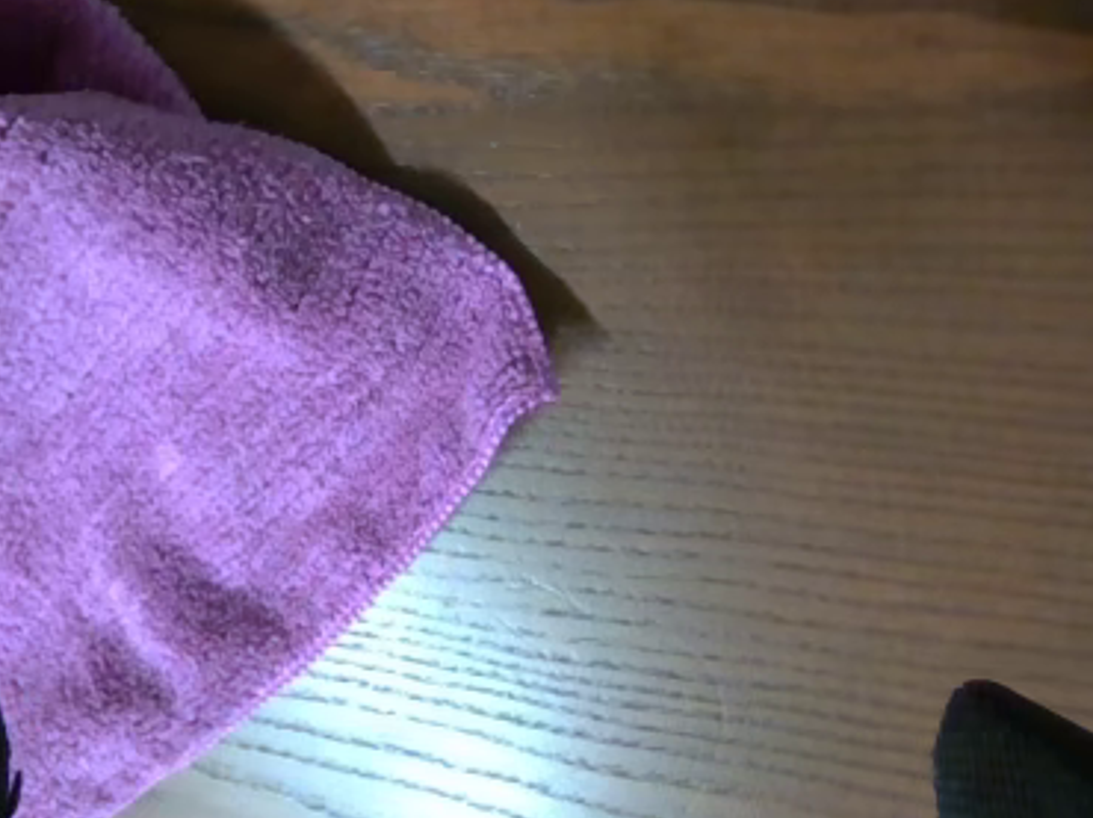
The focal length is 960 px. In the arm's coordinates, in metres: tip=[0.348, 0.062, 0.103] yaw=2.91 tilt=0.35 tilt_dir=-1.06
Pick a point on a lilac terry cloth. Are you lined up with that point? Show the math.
Lilac terry cloth: pixel (63, 382)
Where the gripper would land: (591, 483)
Offset right in the picture ≈ -0.110 m
Offset up in the picture ≈ 0.021 m
Picture right, in the arm's axes = (cos(yaw), sin(yaw)) = (cos(2.91), sin(2.91)) = (-0.973, 0.230)
Picture up, in the arm's axes = (-sin(yaw), cos(yaw)) = (-0.230, -0.973)
Move = offset right × picture right + offset up × picture up = -0.110 × (-0.973, 0.230) + 0.021 × (-0.230, -0.973) = (0.102, -0.046) m
New position = tip + move = (0.348, 0.062) + (0.102, -0.046) = (0.450, 0.016) m
Length of the move = √(0.102² + (-0.046)²) = 0.112 m
Lined up (within 0.02 m)? 0.112 ≥ 0.02, so no
